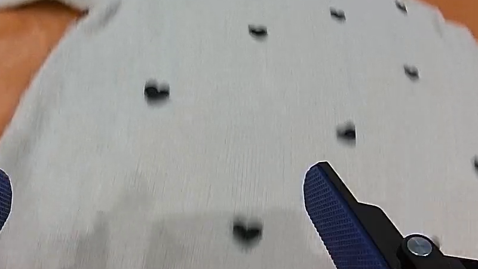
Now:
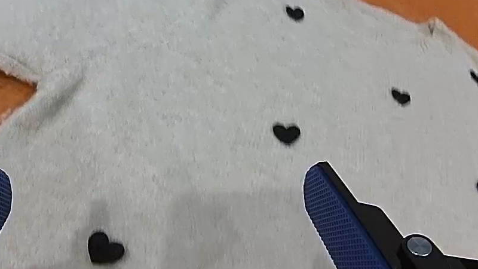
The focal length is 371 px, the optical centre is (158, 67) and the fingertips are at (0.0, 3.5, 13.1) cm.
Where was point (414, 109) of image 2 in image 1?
[347, 23]
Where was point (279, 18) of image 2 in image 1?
out of view
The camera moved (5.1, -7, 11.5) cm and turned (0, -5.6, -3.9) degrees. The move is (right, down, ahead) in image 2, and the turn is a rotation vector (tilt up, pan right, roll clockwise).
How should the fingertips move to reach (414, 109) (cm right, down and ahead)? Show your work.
In image 1: (347, 23)
Lens distortion: too large to triangulate
Depth by eye ≈ 25.0 cm
Right of the camera ≈ 20.9 cm
Down from the camera ≈ 3.4 cm
From the fingertips = (right, down, depth) − fingertips = (20.9, 3.4, 25.0) − (0.0, 3.5, 13.1) = (20.9, -0.1, 11.9) cm
Between the fingers? no
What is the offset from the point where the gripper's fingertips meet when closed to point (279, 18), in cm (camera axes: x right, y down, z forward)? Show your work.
In image 1: out of view, so can't triangulate
Depth by eye ≈ 31.3 cm
Right of the camera ≈ 10.6 cm
Down from the camera ≈ -4.3 cm
From the fingertips = (right, down, depth) − fingertips = (10.6, -4.3, 31.3) − (0.0, 3.5, 13.1) = (10.6, -7.8, 18.2) cm
Between the fingers? no
